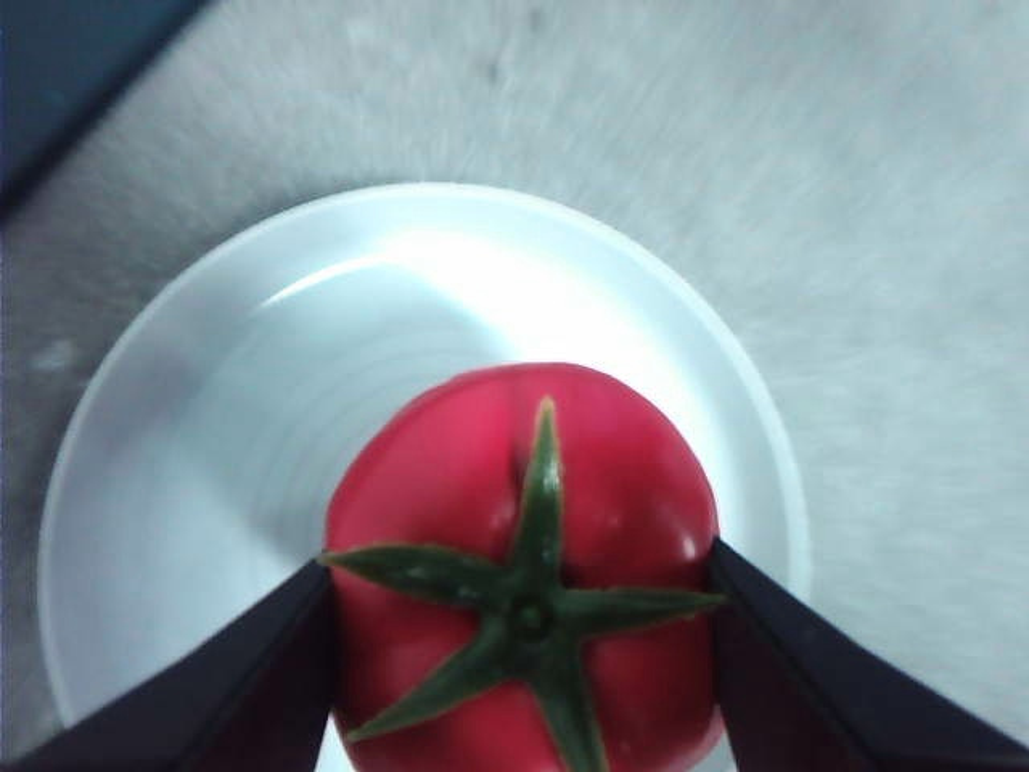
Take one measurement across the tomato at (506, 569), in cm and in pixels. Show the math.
Actual size ≈ 5.3 cm
Endpoints: (333, 574), (705, 565)
Size in the image = √((705 − 333)² + (574 − 565)²) = 372 px
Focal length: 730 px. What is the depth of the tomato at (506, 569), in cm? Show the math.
Depth = focal length × actual size ÷ size in the image = 730 × 5.3 ÷ 372 = 10.4 cm
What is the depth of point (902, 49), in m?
0.256
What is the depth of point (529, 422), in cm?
10.4
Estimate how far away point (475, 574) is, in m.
0.093
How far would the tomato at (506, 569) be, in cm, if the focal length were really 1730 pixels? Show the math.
Depth = focal length × actual size ÷ size in the image = 1730 × 5.3 ÷ 372 = 24.6 cm
